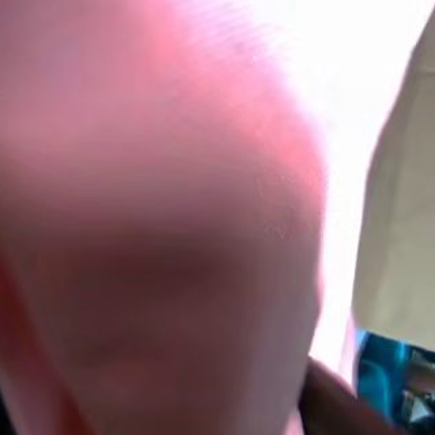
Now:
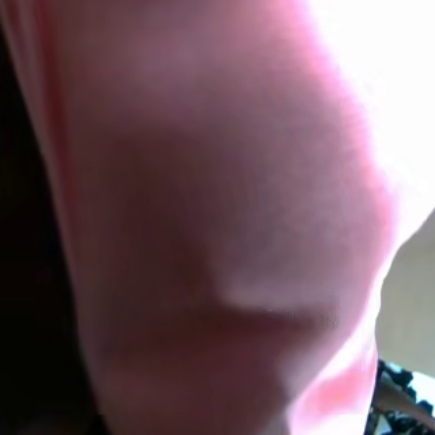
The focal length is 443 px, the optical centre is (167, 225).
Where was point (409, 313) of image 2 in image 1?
[428, 284]
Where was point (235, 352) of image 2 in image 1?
out of view
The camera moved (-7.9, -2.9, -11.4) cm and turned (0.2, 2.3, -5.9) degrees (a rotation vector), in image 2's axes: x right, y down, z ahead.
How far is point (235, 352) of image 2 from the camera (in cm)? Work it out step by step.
Match in image 1: out of view, so can't triangulate
Estimated depth ~ 7.7 cm
